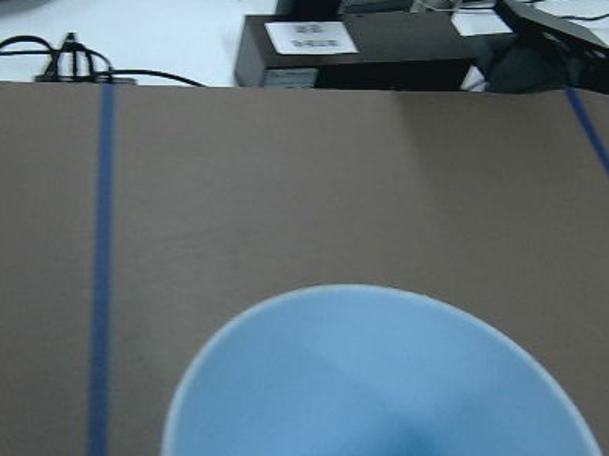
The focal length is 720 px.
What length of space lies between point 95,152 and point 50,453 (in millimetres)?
205

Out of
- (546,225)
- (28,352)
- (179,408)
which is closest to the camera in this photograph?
(179,408)

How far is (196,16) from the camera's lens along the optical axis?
753mm

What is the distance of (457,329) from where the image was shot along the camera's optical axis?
0.573ft

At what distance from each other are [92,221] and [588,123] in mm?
420

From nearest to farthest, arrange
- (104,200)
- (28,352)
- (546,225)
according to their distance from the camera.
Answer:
1. (28,352)
2. (104,200)
3. (546,225)

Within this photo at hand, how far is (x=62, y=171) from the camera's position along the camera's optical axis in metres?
0.466

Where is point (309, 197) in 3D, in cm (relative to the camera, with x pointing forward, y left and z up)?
(49.7, -0.4, 2.1)

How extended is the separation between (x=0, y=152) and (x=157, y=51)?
0.279 meters

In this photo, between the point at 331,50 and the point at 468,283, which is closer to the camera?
the point at 468,283

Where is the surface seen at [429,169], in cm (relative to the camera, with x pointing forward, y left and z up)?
(53.9, -9.4, 4.4)

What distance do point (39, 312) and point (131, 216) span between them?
0.086 m

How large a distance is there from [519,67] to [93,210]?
493mm

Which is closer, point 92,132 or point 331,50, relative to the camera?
point 92,132

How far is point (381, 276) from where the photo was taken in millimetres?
468

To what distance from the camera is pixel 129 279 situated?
42.7 centimetres

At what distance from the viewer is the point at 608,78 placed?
0.744m

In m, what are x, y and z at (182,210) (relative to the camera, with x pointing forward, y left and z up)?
(0.467, 0.080, 0.012)

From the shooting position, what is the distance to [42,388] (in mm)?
376

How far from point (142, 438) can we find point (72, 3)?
513mm

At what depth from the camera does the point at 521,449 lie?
6.53 inches

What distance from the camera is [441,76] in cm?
69.8

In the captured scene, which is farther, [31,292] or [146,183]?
[146,183]
